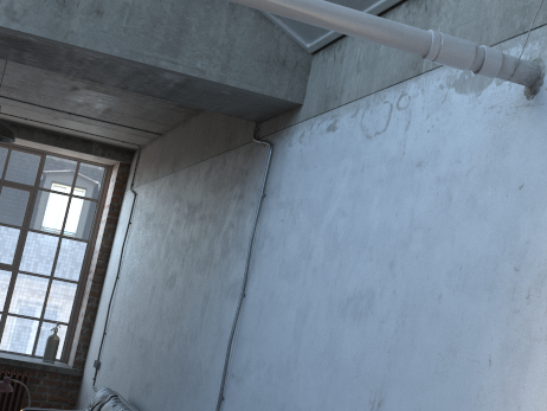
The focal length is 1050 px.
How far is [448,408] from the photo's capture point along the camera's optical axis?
399cm

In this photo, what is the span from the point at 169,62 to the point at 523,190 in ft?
11.3

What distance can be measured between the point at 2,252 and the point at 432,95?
37.5ft

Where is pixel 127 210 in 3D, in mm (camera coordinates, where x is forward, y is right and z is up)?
(14182, -1927, -54)

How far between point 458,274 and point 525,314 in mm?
588

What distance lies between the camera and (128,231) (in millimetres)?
13601

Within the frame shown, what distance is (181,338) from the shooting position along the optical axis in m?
8.97

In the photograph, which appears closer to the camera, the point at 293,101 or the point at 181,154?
the point at 293,101

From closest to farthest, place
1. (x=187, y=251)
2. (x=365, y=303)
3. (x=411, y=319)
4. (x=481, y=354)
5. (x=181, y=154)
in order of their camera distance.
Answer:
(x=481, y=354)
(x=411, y=319)
(x=365, y=303)
(x=187, y=251)
(x=181, y=154)

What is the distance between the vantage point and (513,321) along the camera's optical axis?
12.0 feet

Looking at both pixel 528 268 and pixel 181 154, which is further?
pixel 181 154

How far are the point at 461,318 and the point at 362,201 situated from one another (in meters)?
1.45

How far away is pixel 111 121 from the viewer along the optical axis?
41.3ft

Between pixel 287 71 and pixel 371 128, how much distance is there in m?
1.52

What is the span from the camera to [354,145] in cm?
572

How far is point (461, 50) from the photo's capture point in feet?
12.2

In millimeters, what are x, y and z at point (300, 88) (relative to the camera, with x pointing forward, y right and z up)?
(6924, 176, 775)

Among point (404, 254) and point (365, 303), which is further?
point (365, 303)

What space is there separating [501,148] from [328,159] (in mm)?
2193

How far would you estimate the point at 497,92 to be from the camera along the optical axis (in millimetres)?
4138

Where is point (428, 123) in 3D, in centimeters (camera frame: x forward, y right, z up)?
(478, 71, 37)

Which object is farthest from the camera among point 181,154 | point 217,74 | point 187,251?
point 181,154

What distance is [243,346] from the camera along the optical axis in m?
7.03
